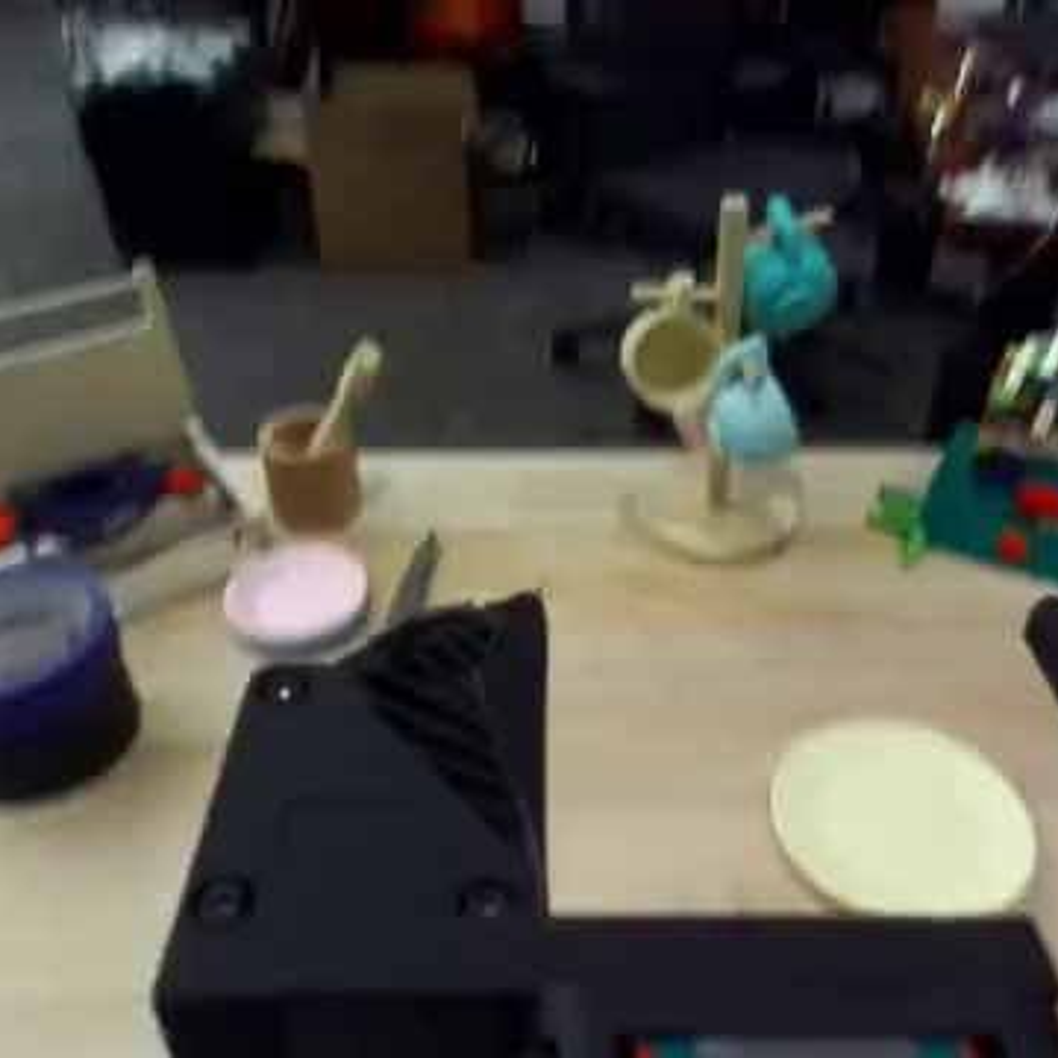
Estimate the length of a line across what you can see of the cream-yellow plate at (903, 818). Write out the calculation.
True size ≈ 12.0 cm
Opposite edges: (771, 817), (1033, 817)
Size in the image = 1033 − 771 = 262 px
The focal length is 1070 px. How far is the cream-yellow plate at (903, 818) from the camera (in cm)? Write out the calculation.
Distance from the camera = focal length × true size / size in the image = 1070 × 12.0 / 262 = 49.0 cm
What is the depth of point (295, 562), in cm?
63.1
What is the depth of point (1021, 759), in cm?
52.3
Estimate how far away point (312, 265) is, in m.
3.259
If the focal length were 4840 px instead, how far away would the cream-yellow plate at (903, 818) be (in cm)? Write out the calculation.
Distance from the camera = focal length × true size / size in the image = 4840 × 12.0 / 262 = 221.7 cm
